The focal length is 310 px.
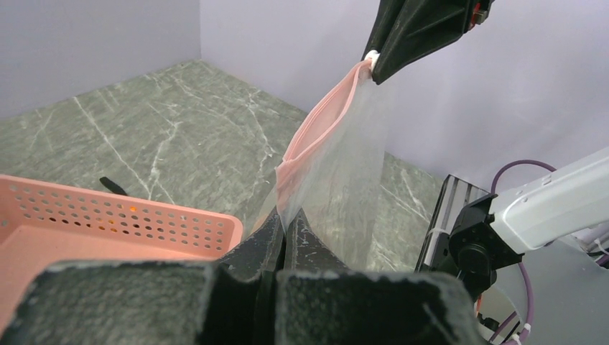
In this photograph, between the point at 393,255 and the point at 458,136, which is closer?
the point at 393,255

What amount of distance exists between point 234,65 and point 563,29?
26.65 inches

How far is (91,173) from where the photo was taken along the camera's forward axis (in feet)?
1.573

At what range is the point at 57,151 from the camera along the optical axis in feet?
1.638

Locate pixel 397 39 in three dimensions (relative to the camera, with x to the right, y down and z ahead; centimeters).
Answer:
(6.6, -9.6, 21.8)

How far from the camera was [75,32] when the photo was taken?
0.562 meters

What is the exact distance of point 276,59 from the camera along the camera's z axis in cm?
74.2

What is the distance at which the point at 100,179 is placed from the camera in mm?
466

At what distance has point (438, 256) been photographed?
49.2cm

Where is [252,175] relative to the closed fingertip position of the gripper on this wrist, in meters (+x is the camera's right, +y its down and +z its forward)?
(-0.085, -0.016, 0.403)

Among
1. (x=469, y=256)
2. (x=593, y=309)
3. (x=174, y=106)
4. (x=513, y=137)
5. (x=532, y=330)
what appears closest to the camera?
(x=469, y=256)

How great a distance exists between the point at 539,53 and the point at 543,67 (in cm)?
2.4

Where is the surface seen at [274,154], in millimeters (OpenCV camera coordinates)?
(-57, -40, 609)

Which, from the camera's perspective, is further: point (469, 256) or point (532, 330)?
point (532, 330)

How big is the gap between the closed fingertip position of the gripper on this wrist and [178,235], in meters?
0.293

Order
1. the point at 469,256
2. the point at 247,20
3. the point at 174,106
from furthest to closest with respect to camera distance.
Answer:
the point at 247,20 > the point at 174,106 > the point at 469,256

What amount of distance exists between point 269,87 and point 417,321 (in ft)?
2.637

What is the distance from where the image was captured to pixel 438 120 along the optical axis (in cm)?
63.1

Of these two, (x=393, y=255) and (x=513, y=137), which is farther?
(x=513, y=137)

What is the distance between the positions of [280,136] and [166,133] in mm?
222

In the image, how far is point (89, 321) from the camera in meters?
0.031

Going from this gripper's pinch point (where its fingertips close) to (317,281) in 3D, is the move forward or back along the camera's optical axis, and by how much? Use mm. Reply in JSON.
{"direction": "back", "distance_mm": 116}

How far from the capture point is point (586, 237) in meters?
0.590

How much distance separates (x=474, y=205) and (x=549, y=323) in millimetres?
228

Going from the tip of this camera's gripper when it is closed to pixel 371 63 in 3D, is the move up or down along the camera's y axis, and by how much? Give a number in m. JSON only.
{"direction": "up", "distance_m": 0.100}

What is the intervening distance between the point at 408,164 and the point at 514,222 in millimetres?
354

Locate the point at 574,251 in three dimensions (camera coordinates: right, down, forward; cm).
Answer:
(50.9, 14.5, 57.5)
